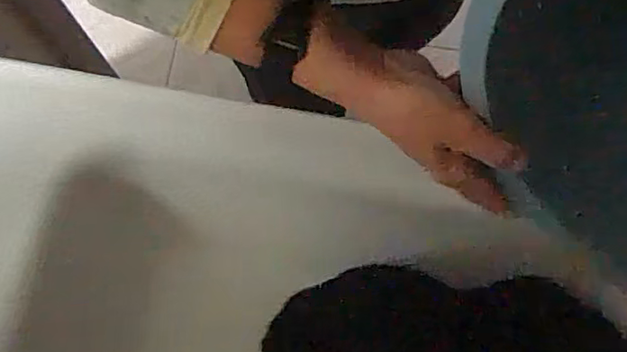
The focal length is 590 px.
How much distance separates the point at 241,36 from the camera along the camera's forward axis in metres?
0.378

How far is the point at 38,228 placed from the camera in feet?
1.934

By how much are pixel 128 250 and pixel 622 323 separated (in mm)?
498

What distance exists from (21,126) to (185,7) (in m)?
0.307

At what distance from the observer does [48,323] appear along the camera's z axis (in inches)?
23.12

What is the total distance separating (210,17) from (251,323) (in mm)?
449

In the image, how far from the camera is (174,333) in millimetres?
671

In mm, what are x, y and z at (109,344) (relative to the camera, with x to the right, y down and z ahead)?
(-214, 173, 628)

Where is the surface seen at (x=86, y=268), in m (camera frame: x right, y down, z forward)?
(-0.241, 0.096, 0.625)

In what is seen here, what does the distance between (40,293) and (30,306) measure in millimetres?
16

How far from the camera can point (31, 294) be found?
0.578 metres

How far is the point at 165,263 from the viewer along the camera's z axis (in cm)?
68.4

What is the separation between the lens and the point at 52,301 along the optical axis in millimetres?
596

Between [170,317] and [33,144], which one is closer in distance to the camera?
[33,144]

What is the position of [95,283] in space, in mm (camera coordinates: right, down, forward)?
(-232, 112, 630)

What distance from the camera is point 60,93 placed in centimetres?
60.3

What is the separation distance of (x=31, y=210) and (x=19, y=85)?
126 mm

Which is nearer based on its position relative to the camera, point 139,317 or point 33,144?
point 33,144

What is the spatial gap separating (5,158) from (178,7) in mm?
307

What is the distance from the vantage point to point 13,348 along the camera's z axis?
21.85 inches
